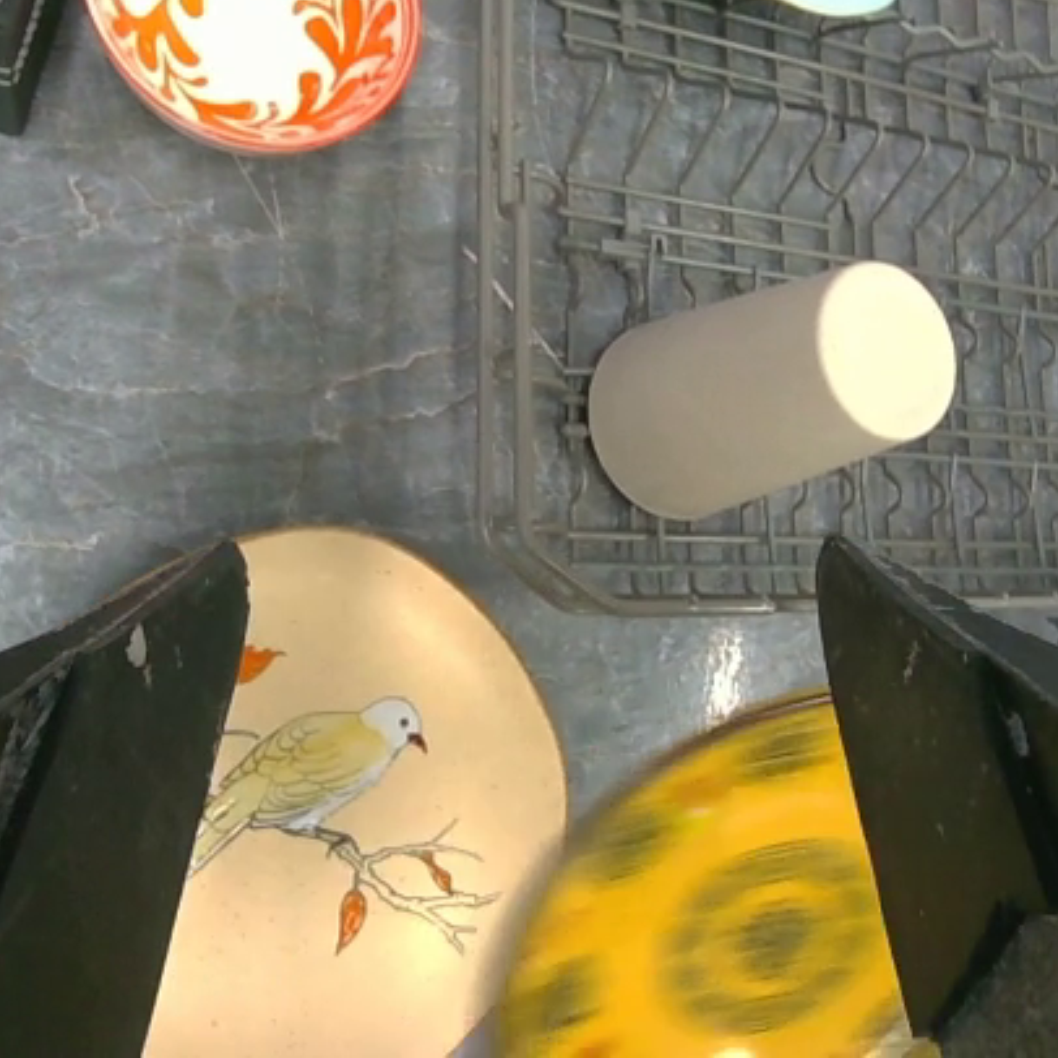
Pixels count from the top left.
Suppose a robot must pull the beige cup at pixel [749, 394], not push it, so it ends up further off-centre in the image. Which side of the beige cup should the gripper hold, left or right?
right

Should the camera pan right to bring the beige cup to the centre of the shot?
yes

